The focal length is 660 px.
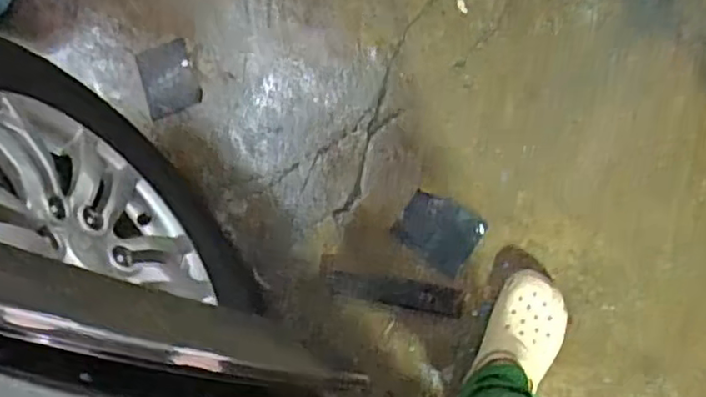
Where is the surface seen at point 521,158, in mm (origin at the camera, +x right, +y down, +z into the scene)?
(297, -71, 1181)

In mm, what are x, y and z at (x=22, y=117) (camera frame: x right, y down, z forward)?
(-463, -114, 916)

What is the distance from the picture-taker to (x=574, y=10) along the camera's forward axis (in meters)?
1.182

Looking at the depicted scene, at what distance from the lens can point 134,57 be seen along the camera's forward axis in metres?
1.353

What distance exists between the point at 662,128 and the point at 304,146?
63.2 cm

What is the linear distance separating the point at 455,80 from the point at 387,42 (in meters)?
0.149

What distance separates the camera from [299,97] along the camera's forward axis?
1.267m

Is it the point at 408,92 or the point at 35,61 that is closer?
the point at 35,61

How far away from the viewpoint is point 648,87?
1173 millimetres

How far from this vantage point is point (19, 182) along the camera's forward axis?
2.837 ft

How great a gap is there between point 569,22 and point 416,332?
0.609m

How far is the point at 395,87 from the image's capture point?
122.8cm

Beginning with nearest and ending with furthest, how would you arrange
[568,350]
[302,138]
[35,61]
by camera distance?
[35,61], [568,350], [302,138]

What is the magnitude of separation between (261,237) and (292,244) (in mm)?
64

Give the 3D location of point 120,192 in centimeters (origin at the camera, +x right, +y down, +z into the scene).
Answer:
(-37.3, -1.0, 105.6)

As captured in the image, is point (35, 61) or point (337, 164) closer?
point (35, 61)

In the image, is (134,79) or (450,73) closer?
(450,73)

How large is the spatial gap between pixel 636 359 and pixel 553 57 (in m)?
0.536

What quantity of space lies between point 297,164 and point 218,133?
0.578 feet

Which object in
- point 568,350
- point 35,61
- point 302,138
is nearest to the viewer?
point 35,61

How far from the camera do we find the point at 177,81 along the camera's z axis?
1328 mm

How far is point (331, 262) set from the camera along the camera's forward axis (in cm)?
121.8

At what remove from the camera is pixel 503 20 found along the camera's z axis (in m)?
1.200
